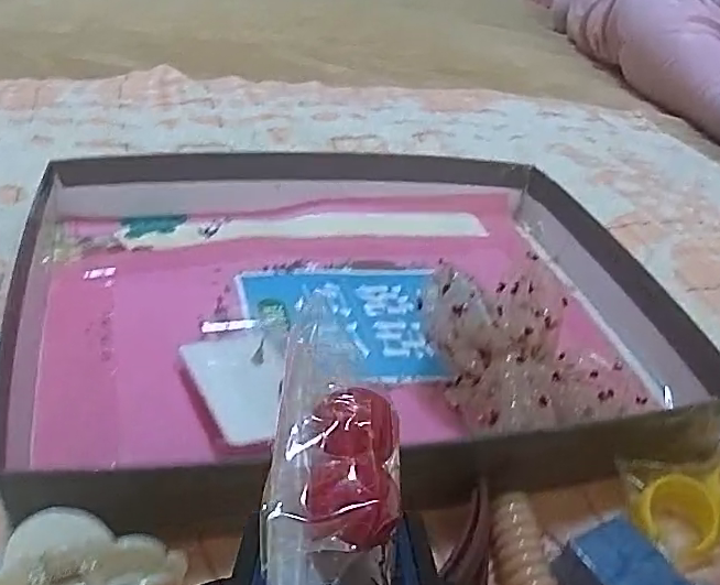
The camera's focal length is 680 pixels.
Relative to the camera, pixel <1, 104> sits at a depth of 50.8 centimetres.
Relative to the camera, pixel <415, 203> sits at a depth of 42.1 centimetres.
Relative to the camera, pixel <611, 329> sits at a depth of 35.8 centimetres.
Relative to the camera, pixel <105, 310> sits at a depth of 29.8 centimetres.
